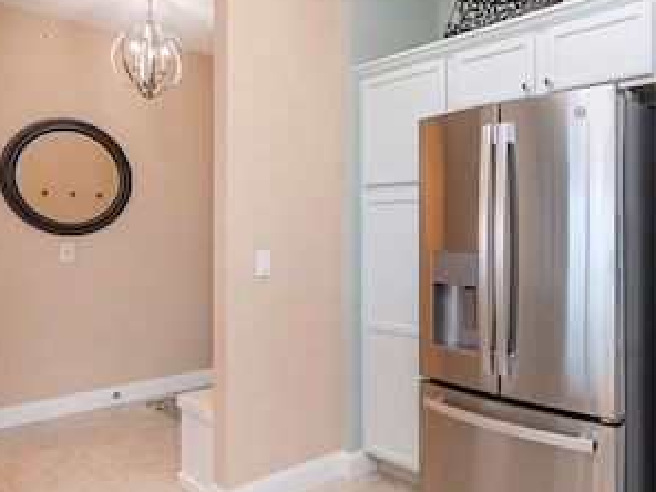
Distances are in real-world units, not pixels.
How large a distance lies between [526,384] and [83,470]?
2487 mm

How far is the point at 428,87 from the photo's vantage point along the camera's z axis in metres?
2.63

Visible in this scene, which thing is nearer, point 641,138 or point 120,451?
point 641,138

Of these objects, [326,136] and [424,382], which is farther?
[326,136]

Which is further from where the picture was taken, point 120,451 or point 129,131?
point 129,131

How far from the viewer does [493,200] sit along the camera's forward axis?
6.63ft

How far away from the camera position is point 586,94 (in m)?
1.74

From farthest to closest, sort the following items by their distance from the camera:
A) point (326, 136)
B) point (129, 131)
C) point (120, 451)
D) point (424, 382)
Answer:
point (129, 131)
point (120, 451)
point (326, 136)
point (424, 382)

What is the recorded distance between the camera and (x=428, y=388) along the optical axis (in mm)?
2364

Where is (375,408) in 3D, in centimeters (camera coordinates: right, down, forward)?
(26, 81, 299)

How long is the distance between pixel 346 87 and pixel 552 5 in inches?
44.6

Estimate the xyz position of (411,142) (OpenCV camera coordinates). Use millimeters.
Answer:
(414, -501, 2739)

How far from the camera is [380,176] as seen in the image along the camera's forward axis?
292 centimetres

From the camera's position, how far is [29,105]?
13.7 feet

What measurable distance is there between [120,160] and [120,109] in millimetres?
381

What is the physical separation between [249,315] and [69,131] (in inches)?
95.2

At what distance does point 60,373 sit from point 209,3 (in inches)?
107

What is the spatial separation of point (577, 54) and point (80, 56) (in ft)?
11.7

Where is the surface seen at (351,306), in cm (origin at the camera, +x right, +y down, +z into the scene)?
(14, 31, 307)

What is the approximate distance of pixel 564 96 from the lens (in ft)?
5.89

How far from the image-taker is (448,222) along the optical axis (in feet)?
7.29

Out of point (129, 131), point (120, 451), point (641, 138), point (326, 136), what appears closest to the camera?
point (641, 138)

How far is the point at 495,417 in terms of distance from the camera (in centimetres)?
206
